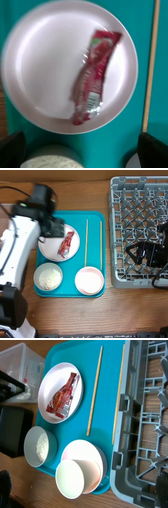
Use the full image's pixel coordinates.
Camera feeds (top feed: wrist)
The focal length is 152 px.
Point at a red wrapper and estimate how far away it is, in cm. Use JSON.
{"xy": [91, 76], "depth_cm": 22.3}
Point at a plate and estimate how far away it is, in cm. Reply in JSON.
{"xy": [39, 70], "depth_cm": 22.1}
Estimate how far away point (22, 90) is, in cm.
21.9
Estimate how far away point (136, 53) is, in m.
0.206
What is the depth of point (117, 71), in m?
0.227
